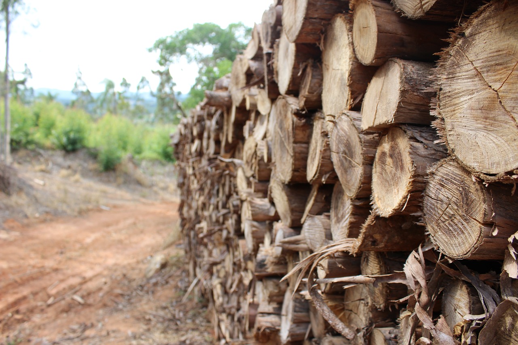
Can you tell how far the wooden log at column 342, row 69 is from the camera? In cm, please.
105.4 centimetres
